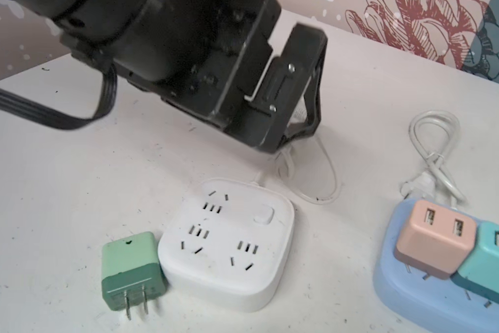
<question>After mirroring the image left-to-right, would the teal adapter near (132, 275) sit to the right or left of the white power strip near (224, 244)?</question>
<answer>right</answer>
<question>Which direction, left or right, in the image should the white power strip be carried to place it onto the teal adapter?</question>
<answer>left</answer>
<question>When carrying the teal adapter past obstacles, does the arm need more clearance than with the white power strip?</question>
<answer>no</answer>
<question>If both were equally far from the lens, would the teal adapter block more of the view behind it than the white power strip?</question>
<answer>no</answer>
